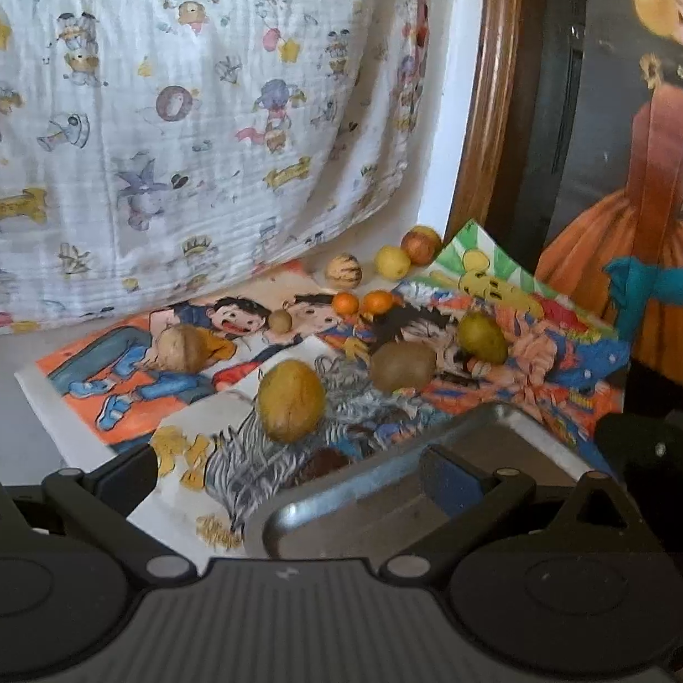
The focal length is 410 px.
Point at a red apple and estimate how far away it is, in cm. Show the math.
Pixel: (421, 243)
Edge pixels: (413, 227), (431, 263)
Apparent span = √((431 - 413)² + (263 - 227)²) = 40 px
Physical span ≈ 7.4 cm
Depth = focal length × physical span / apparent span = 410 × 7.4 / 40 = 75.8 cm
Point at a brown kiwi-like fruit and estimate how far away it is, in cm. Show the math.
Pixel: (401, 364)
Edge pixels: (402, 341), (402, 389)
Apparent span = 389 - 341 = 48 px
Physical span ≈ 4.5 cm
Depth = focal length × physical span / apparent span = 410 × 4.5 / 48 = 38.4 cm
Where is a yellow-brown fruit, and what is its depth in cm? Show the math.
Pixel: (290, 400)
Edge pixels: (274, 367), (306, 436)
Apparent span = √((306 - 274)² + (436 - 367)²) = 76 px
Physical span ≈ 6.0 cm
Depth = focal length × physical span / apparent span = 410 × 6.0 / 76 = 32.4 cm
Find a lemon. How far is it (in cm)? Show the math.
Pixel: (391, 261)
Edge pixels: (378, 251), (405, 275)
Apparent span = √((405 - 378)² + (275 - 251)²) = 36 px
Physical span ≈ 5.8 cm
Depth = focal length × physical span / apparent span = 410 × 5.8 / 36 = 66.1 cm
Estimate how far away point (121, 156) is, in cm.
31.2
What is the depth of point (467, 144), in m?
0.667
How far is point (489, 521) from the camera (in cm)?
7.2
